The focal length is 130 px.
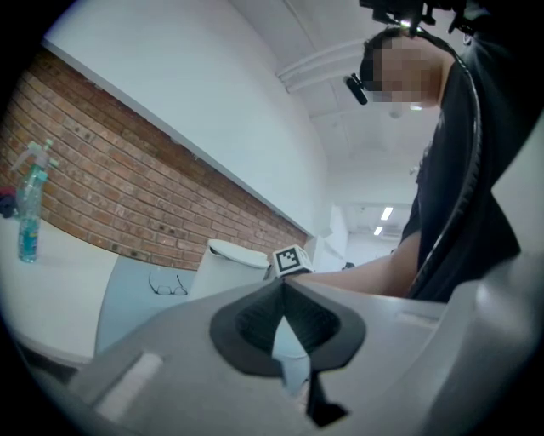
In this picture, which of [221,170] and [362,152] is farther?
[362,152]

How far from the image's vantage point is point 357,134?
176.7 cm

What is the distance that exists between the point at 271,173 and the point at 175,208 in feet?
2.52

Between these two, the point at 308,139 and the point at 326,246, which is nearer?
the point at 308,139

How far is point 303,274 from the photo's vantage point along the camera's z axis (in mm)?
275

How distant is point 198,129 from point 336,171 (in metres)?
2.40

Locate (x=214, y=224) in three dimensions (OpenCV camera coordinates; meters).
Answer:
(-0.410, 0.057, 0.822)

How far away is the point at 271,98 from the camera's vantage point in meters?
0.97

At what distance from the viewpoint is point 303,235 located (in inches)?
78.11

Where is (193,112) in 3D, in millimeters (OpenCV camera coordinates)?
(-436, -550, 505)

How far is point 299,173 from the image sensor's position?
1.48 meters

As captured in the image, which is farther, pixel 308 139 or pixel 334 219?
pixel 334 219

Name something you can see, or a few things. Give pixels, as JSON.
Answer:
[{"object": "kettle", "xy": [225, 265]}]

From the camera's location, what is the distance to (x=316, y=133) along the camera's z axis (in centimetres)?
191.8

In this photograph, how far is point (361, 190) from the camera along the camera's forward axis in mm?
1911

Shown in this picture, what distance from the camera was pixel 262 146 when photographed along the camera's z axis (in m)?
0.95

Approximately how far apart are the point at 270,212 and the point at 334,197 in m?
1.42

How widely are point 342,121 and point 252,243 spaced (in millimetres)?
2201
